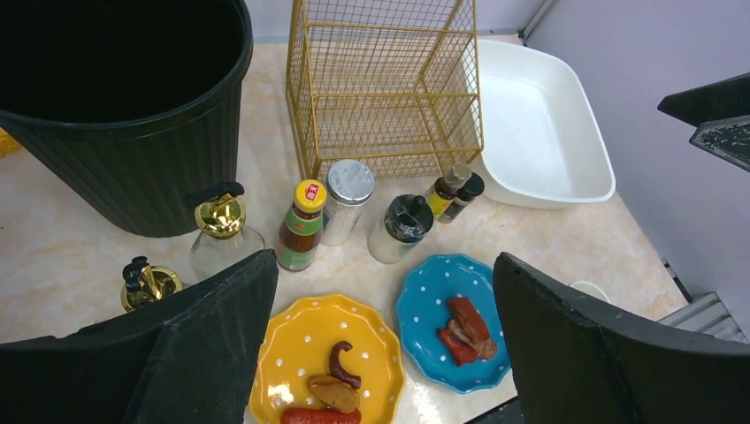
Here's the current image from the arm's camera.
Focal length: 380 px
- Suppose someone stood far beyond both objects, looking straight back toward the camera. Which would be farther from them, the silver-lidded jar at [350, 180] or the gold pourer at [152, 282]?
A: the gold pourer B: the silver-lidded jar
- A
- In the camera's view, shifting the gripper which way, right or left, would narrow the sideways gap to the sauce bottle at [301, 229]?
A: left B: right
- A
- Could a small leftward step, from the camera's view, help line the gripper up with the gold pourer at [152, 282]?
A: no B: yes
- B
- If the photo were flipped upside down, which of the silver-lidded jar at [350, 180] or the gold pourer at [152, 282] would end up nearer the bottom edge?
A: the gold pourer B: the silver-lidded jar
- B
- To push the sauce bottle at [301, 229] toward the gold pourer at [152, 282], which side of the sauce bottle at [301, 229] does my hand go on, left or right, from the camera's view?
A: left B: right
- B
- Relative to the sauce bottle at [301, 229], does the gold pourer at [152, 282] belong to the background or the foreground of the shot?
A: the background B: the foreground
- B
